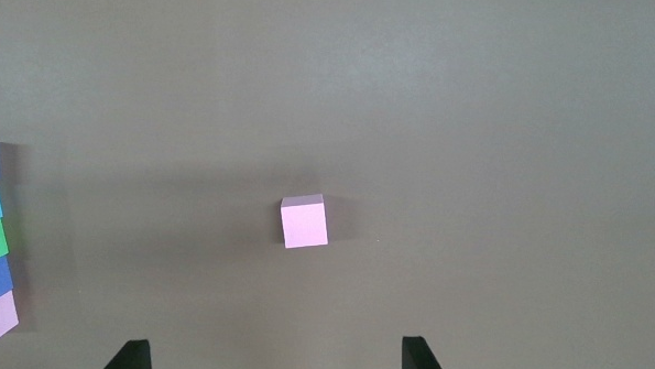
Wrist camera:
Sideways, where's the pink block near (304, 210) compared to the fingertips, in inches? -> Right 0.5 in
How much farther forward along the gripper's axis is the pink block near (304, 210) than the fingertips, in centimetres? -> 43.0 cm
